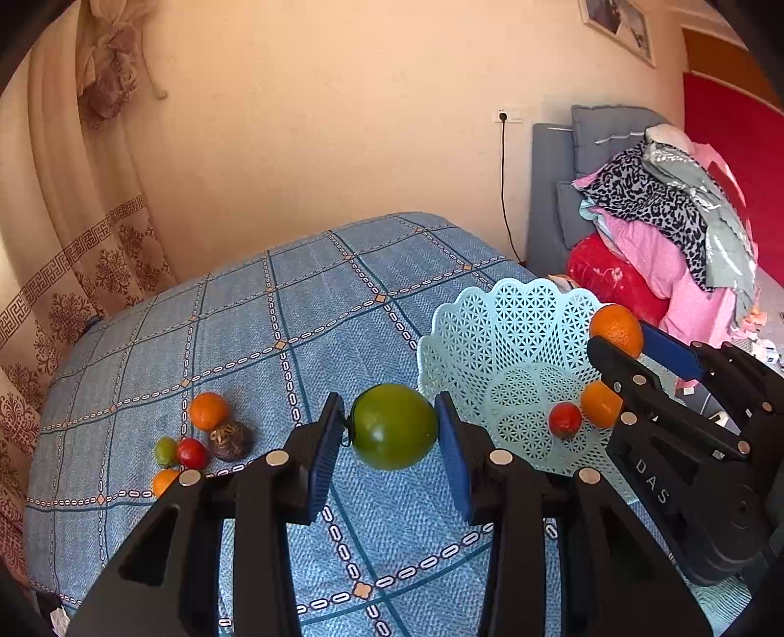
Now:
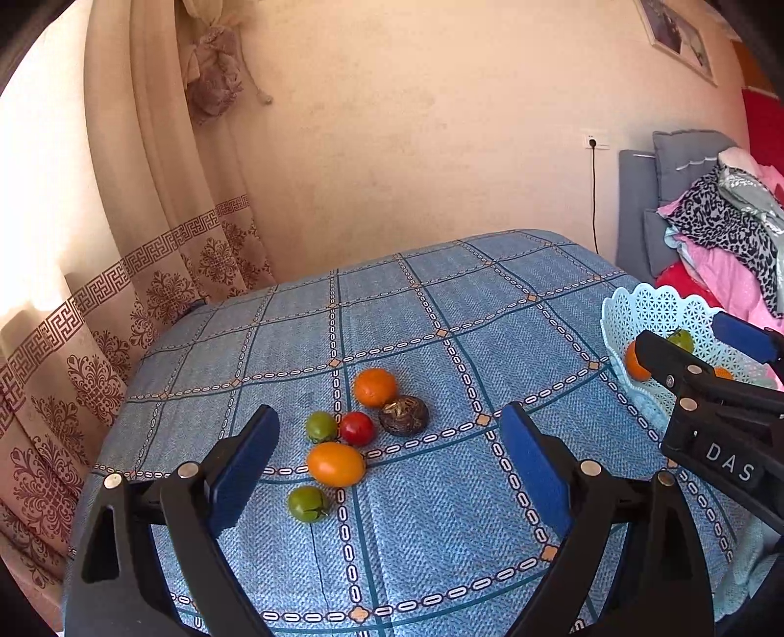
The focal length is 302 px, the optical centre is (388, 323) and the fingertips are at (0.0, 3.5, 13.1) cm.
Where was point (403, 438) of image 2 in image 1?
[230, 463]
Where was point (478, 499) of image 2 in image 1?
[292, 528]
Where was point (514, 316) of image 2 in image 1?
[356, 322]
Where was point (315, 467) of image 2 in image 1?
[157, 492]
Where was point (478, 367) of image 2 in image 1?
[306, 385]
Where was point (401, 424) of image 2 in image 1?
[223, 450]
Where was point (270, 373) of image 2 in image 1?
[136, 397]
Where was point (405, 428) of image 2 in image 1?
[227, 454]
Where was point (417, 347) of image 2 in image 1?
[256, 362]
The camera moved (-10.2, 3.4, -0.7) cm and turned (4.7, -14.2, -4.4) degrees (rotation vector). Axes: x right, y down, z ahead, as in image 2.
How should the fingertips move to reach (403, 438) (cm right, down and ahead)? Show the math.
Same point in image 1: (230, 463)
Lens distortion: too large to triangulate
Estimated depth ≈ 24.1 cm
Right of the camera ≈ 1.2 cm
Down from the camera ≈ 9.7 cm
From the fingertips = (right, down, depth) − fingertips = (1.2, 9.7, 24.1) − (0.0, 3.5, 13.1) = (1.2, 6.2, 11.0) cm
Between the fingers? no
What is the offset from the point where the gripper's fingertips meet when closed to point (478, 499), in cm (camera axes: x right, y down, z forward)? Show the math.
Same point in image 1: (292, 528)
Lens distortion: too large to triangulate
Estimated depth ≈ 18.1 cm
Right of the camera ≈ 6.4 cm
Down from the camera ≈ 12.4 cm
From the fingertips = (right, down, depth) − fingertips = (6.4, 12.4, 18.1) − (0.0, 3.5, 13.1) = (6.4, 8.9, 5.0) cm
Between the fingers? no
